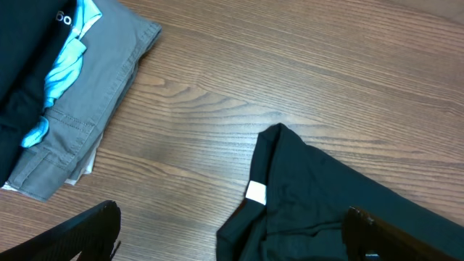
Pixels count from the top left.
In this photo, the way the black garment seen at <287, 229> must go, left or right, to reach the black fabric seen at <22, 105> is left.
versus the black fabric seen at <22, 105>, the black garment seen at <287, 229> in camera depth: farther
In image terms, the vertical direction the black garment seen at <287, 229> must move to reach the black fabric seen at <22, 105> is up.
